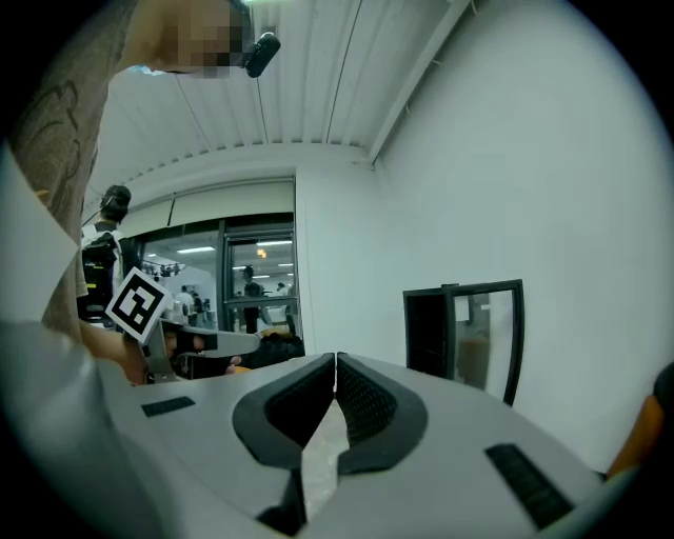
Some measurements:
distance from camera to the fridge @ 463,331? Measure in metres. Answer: 0.580
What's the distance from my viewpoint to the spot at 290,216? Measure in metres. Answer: 1.802
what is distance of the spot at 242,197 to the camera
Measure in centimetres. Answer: 167.2
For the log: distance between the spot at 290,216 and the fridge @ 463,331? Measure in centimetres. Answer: 190.4
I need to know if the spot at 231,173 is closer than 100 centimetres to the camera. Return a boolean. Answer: false
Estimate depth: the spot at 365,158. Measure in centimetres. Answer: 184.1
